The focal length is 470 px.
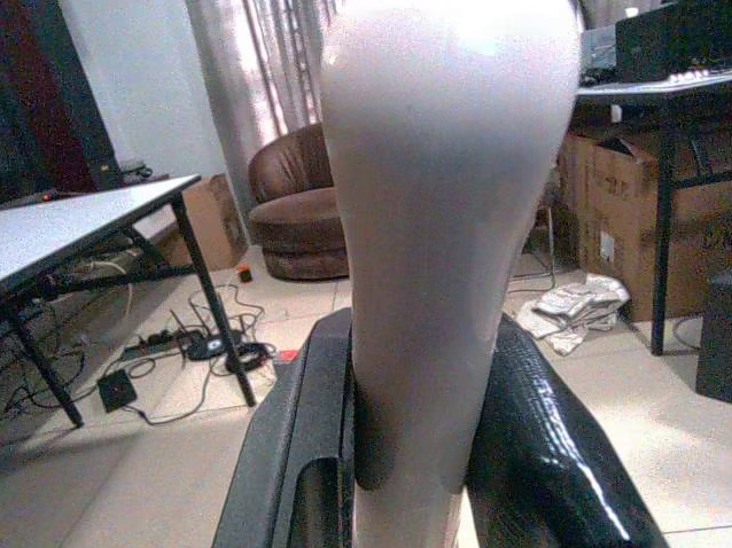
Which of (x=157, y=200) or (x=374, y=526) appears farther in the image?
(x=157, y=200)

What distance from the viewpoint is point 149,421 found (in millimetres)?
1304

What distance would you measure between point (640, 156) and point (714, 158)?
15.4 cm

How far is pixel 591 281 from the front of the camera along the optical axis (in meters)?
1.395

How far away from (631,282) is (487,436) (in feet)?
4.665

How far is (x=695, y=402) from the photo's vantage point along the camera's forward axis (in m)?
1.011

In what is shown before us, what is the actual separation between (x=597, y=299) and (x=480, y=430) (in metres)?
1.359

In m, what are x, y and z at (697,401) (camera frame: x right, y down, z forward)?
(0.725, 0.280, 1.010)

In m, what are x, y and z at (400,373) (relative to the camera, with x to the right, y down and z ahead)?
(0.005, 0.013, 0.063)

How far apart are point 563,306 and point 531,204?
1371mm

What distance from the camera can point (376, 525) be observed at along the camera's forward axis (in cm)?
8.3

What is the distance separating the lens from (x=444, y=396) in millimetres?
63

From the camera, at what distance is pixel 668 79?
112.8 cm

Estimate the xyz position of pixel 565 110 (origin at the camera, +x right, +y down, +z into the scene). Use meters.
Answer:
(0.027, -0.022, 0.063)

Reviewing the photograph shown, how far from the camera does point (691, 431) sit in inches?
37.27

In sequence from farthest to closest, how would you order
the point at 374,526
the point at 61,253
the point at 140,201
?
the point at 140,201 > the point at 61,253 > the point at 374,526

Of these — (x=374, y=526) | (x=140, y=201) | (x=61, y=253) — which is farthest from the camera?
(x=140, y=201)

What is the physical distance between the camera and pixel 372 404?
0.225 feet

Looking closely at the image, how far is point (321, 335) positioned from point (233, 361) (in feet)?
4.019

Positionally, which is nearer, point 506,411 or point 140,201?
point 506,411

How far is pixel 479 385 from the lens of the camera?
0.065 metres

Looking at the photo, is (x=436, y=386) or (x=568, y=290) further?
(x=568, y=290)
